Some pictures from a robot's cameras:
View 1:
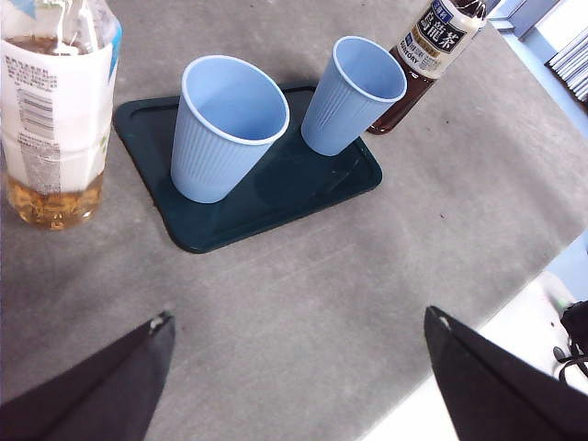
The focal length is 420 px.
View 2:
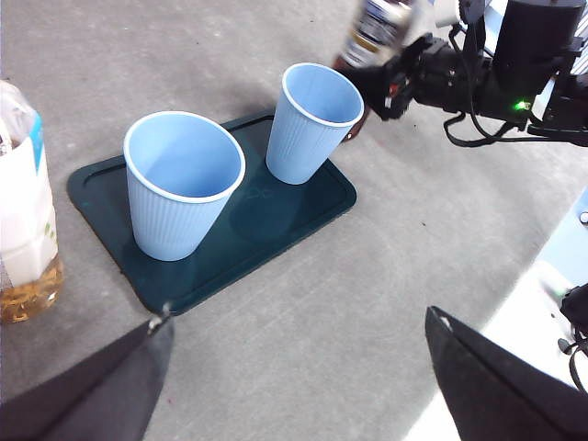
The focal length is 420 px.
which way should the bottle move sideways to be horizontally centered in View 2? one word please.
Right.
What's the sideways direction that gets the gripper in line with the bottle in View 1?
Right.
